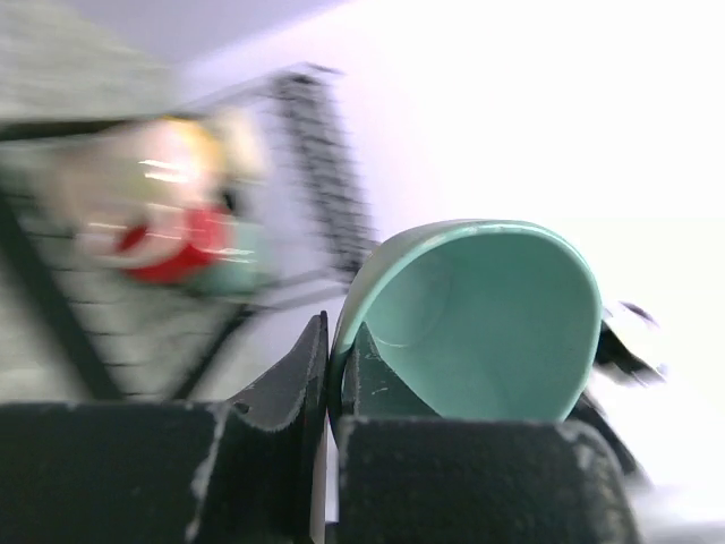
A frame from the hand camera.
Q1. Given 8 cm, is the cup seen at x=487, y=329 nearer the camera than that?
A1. No

